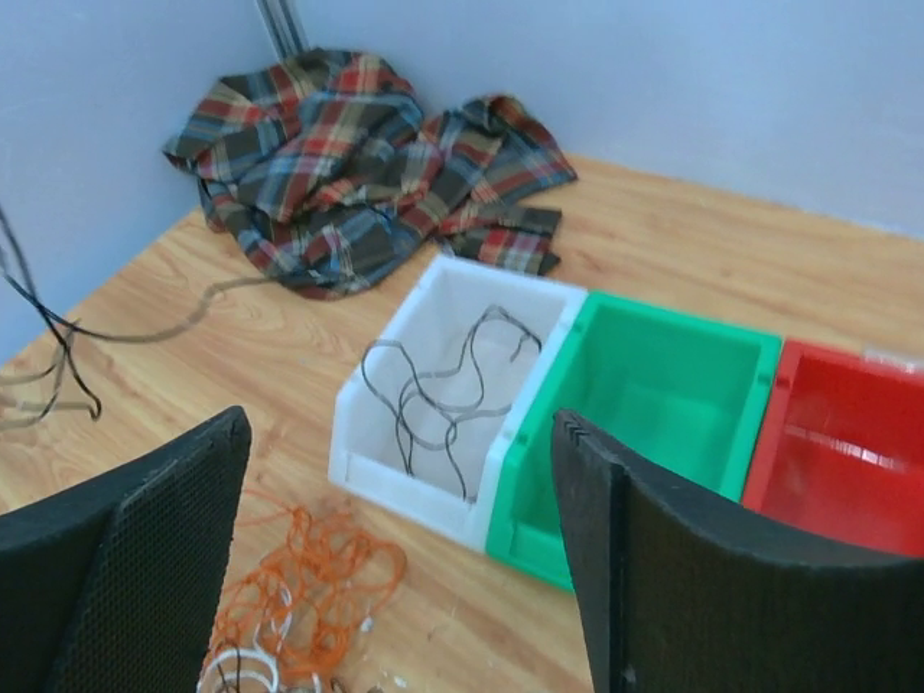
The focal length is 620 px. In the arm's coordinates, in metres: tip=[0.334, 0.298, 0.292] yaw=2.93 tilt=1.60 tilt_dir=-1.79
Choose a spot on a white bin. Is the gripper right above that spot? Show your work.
White bin: pixel (464, 288)
Where the gripper would land: below the image
Offset right in the image ≈ -0.003 m
Offset up in the image ≈ 0.259 m
Image right, in the arm's axes = (cos(yaw), sin(yaw)) = (cos(2.93), sin(2.93)) = (-0.978, 0.210)
Image up, in the arm's axes = (-sin(yaw), cos(yaw)) = (-0.210, -0.978)
Move = offset right * image right + offset up * image up = -0.003 * (-0.978, 0.210) + 0.259 * (-0.210, -0.978) = (-0.051, -0.254) m
Target = tip + move = (0.334, 0.298) + (-0.051, -0.254) = (0.283, 0.044) m
Length of the move = sqrt((-0.051)^2 + (-0.254)^2) = 0.259 m
Lined up (within 0.02 m)? 0.259 >= 0.02, so no
